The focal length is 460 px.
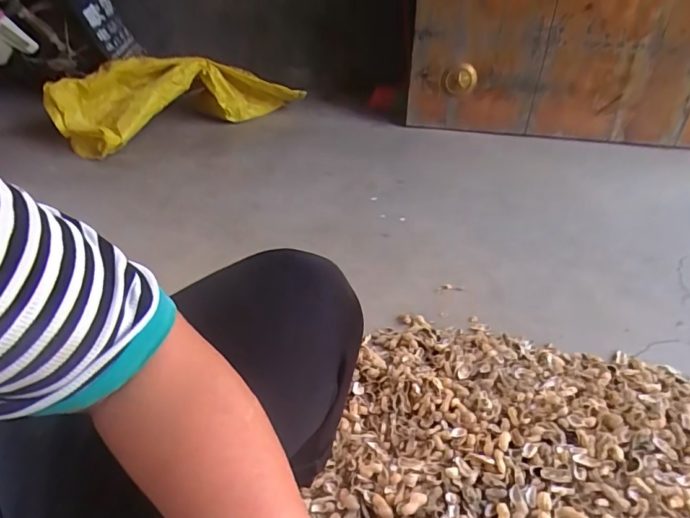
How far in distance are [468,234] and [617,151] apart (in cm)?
67.2

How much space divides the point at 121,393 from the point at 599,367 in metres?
0.767

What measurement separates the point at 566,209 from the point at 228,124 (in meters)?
1.238

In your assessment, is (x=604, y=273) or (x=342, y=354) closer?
(x=342, y=354)

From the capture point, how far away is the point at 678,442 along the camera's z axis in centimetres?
64.9

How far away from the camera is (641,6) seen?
1207 mm

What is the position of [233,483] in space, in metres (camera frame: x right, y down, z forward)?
(-0.056, 0.114, 0.231)

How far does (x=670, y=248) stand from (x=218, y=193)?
1.184 m

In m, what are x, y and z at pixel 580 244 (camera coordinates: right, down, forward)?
(0.585, -0.036, 1.131)

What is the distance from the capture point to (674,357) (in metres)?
0.817

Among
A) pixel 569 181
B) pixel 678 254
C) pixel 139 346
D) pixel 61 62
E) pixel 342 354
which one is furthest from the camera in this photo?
pixel 61 62

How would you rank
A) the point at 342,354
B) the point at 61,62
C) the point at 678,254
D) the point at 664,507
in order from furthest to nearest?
1. the point at 61,62
2. the point at 678,254
3. the point at 664,507
4. the point at 342,354

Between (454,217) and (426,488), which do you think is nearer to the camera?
(426,488)

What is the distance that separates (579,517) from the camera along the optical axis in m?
0.566

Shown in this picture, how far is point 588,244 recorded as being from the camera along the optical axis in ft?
3.693

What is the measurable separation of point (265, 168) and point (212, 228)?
33.2 cm

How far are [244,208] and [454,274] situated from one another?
63.2 centimetres

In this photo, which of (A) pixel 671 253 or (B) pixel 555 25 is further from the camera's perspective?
(B) pixel 555 25

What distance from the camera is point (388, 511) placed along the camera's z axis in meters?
0.600

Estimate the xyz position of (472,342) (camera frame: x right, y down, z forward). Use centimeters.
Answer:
(23.5, 15.3, 83.6)

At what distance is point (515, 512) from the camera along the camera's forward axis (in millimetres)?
578

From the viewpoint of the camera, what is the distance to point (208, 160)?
5.036ft

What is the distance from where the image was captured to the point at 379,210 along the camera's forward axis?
4.059 feet
